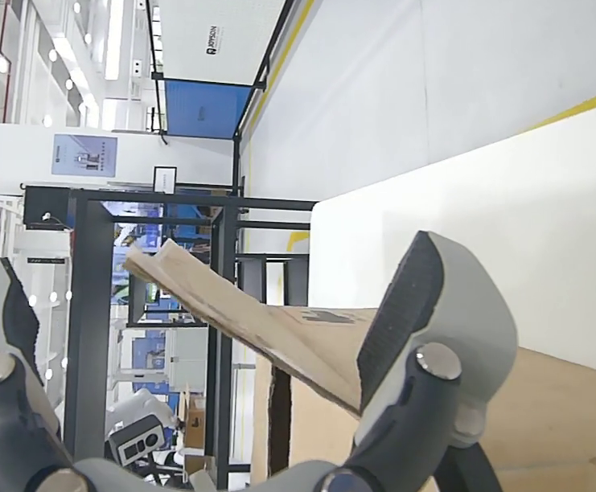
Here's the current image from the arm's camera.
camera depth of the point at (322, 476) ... 6.4 cm
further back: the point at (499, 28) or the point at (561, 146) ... the point at (499, 28)
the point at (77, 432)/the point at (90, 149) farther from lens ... the point at (90, 149)
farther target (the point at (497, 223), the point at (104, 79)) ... the point at (104, 79)
